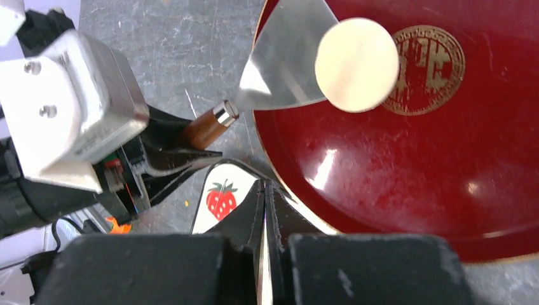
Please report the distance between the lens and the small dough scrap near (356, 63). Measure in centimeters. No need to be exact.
From where the picture was taken, the small dough scrap near (356, 63) is about 17 centimeters away.
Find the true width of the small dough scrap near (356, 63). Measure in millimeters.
The width of the small dough scrap near (356, 63) is 51 millimeters.
